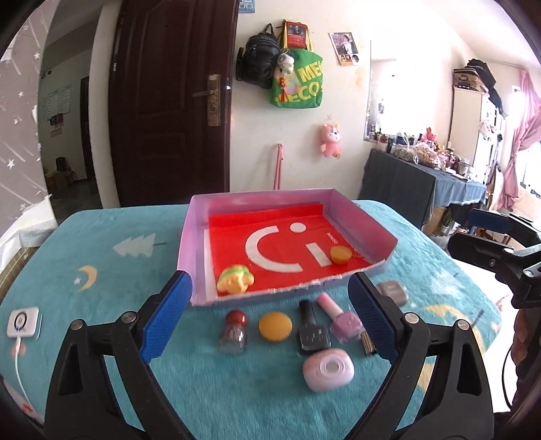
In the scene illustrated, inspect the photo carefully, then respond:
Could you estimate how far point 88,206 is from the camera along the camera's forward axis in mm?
2040

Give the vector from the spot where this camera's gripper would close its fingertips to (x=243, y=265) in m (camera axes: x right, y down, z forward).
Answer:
(-0.038, 0.043, 0.187)

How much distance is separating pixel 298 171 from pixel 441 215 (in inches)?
60.77

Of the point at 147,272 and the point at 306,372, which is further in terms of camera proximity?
the point at 147,272

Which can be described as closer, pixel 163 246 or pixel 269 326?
pixel 269 326

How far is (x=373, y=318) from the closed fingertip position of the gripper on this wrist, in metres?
0.073

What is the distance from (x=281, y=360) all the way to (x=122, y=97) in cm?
137.2

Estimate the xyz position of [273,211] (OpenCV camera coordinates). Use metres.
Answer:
(0.009, -0.009, 0.430)

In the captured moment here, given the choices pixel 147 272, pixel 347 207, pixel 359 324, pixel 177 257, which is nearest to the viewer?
pixel 359 324

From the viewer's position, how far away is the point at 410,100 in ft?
4.333

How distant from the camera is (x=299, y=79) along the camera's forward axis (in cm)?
97.6

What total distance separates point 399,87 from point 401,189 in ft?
3.072

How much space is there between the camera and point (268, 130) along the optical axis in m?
1.257

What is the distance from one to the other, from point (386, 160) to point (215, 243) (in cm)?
140.6

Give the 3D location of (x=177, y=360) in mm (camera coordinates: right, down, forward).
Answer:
(-98, 156, 169)

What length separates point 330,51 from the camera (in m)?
1.048

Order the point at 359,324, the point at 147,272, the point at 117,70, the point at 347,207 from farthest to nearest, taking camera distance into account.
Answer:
1. the point at 117,70
2. the point at 347,207
3. the point at 147,272
4. the point at 359,324

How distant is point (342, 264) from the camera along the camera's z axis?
0.325 m

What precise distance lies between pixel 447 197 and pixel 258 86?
1.422m

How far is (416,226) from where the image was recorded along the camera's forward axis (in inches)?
41.73

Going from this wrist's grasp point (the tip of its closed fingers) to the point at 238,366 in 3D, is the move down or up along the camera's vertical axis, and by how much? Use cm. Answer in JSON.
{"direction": "down", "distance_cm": 12.2}

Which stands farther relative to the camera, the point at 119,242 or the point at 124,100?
the point at 124,100

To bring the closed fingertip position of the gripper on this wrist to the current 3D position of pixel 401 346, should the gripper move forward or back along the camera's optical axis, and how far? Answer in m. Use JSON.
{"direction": "back", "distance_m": 0.077}

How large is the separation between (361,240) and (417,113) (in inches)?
73.21

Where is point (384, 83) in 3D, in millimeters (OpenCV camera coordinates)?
(924, -1050, 1226)

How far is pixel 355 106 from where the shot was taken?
1285 mm

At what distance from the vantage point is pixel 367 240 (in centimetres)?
35.2
